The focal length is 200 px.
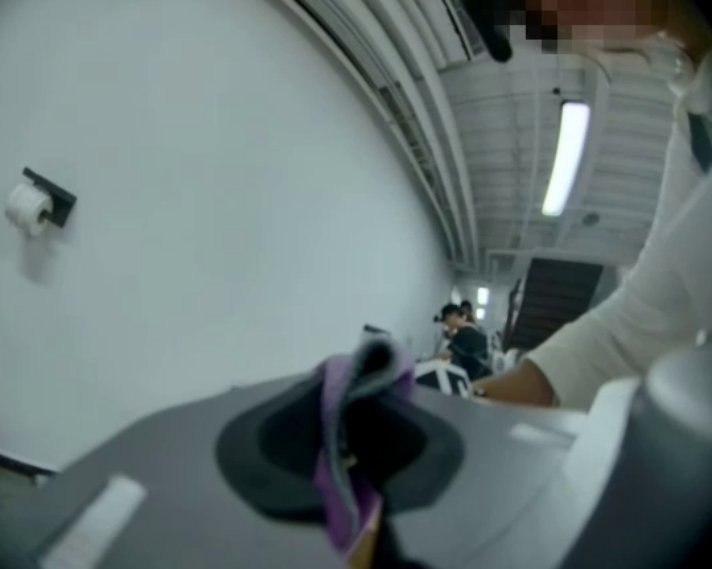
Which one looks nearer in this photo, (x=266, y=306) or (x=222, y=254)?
(x=222, y=254)

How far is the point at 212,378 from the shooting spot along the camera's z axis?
0.602 m

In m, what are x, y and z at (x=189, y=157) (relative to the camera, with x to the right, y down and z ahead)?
(-0.528, -0.411, 0.439)

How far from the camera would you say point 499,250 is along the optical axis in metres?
2.563

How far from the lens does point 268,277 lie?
76.2 cm

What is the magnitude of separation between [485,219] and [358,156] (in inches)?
88.05

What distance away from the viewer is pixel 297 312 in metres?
0.907

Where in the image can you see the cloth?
(349, 462)

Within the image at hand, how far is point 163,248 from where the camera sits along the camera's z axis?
438 mm

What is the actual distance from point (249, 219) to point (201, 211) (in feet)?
0.579

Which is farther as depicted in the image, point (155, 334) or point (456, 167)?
point (456, 167)

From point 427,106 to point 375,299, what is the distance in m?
1.553

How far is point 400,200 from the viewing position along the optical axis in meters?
1.614

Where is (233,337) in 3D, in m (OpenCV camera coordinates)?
(-0.463, 0.208, 0.664)

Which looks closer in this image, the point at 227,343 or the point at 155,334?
the point at 155,334

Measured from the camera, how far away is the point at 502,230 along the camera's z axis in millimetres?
2531

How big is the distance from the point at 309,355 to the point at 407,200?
1.531m

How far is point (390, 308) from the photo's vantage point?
1687mm
